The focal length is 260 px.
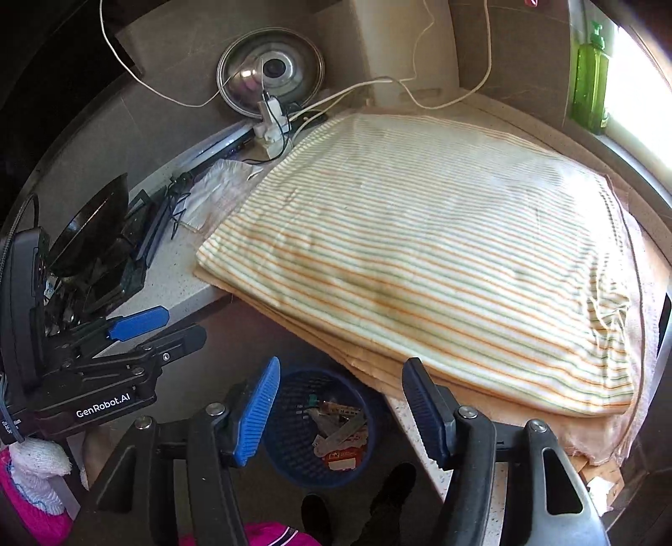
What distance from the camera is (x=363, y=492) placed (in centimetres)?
74.4

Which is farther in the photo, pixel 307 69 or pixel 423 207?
pixel 307 69

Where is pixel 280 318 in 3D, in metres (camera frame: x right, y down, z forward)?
(-0.064, 0.030, 0.285)

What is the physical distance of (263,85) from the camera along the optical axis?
1.648 ft

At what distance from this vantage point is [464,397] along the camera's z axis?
0.537 ft

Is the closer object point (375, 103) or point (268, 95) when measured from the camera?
point (268, 95)

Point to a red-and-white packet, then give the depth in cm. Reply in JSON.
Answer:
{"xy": [341, 458], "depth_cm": 42.9}

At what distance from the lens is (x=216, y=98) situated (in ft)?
1.694

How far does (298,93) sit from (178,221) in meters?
0.489

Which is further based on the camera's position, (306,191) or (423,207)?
(306,191)

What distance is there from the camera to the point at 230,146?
46.2 cm

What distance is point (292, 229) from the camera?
1.002 feet

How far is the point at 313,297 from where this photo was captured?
0.851 ft

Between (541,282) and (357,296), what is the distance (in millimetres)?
180

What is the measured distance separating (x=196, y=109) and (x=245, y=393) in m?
0.788

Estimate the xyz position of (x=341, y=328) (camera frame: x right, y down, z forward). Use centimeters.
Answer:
(0.3, 3.3, 22.9)

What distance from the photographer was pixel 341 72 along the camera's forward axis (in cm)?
50.7

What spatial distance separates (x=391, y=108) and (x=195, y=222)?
472mm
